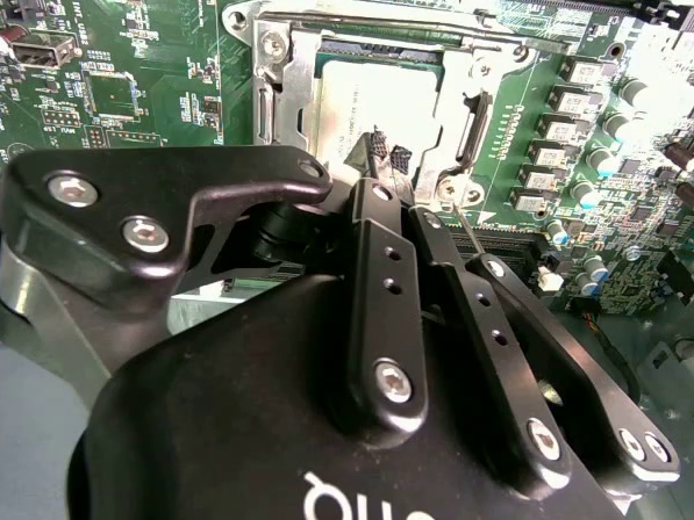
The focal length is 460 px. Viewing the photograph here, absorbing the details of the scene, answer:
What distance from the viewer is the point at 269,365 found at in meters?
0.070

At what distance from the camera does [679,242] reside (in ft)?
0.677

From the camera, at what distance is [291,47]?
14.6 centimetres

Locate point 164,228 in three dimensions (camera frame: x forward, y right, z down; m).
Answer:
(0.076, -0.030, -0.005)

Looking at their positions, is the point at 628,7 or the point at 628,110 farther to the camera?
the point at 628,110

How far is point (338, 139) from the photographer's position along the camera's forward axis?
16.4 cm

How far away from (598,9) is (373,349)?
13.7cm

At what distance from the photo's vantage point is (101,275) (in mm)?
69

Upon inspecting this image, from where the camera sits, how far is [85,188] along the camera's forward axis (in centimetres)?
7.4

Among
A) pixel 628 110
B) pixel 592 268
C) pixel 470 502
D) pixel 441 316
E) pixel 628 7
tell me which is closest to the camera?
pixel 470 502

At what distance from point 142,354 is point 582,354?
0.323ft

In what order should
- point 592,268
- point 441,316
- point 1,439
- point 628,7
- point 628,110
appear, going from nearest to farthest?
1. point 441,316
2. point 628,7
3. point 628,110
4. point 592,268
5. point 1,439

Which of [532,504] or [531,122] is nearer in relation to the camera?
[532,504]

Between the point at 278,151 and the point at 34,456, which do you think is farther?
the point at 34,456

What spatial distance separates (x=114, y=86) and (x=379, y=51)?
0.302ft

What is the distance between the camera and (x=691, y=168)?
169mm

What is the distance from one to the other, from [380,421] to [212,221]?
5.5cm

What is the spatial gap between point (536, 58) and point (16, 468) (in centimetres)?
30.4

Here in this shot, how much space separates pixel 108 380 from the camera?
6.2cm

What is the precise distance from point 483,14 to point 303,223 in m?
0.091

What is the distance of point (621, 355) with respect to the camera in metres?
0.211

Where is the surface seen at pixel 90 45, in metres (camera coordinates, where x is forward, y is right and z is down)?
(0.149, -0.084, -0.071)

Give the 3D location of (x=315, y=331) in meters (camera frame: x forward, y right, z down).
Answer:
(0.081, -0.006, 0.013)
